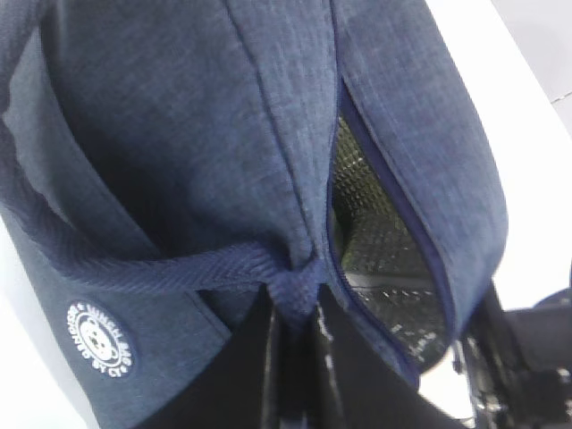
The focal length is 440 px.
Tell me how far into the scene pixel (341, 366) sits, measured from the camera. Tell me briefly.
Depth: 83 millimetres.
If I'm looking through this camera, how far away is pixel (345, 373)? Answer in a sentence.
The camera is 81 millimetres from pixel (345, 373).
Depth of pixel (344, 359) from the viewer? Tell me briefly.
About 85 millimetres from the camera.
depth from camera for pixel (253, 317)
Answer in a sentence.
Its depth is about 95 millimetres.
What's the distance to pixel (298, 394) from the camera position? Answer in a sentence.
I'd estimate 97 millimetres.
